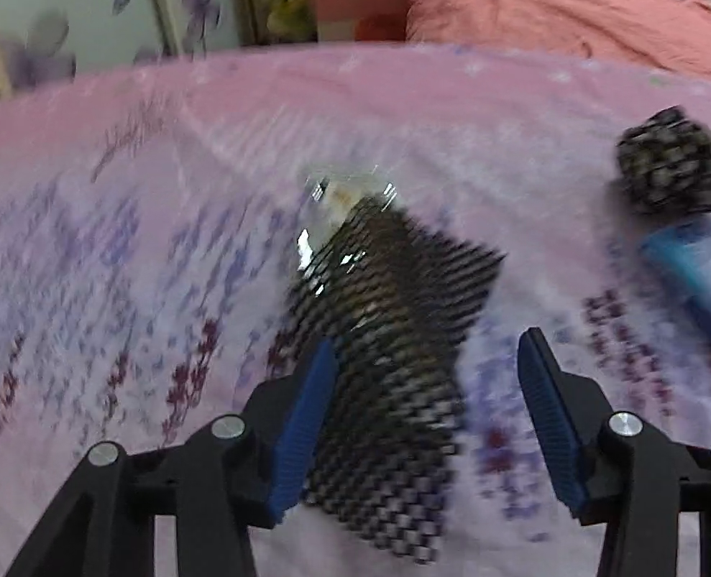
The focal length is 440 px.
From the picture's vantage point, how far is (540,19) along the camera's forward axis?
1071mm

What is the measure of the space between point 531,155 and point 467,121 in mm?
55

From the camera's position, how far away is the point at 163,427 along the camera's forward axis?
17.0 cm

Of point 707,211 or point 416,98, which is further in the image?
point 416,98

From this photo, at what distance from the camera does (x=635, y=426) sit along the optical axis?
0.225ft

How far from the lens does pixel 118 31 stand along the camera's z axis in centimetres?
104.4

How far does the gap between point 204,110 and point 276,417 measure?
31.9 cm

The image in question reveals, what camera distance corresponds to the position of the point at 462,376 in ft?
0.56

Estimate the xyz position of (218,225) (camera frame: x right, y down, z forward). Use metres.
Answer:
(-0.079, -0.034, 0.243)

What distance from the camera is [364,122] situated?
29.3 cm

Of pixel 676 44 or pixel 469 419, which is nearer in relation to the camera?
pixel 469 419

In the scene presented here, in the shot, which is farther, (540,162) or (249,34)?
(249,34)

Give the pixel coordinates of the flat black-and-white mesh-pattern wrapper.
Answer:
(387, 342)

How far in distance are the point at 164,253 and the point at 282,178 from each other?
85 mm

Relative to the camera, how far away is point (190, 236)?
240 millimetres

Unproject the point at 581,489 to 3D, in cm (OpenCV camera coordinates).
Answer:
(3.7, 3.6, 6.4)

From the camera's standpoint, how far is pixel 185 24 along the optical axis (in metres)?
1.37

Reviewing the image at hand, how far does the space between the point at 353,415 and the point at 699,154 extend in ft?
0.66
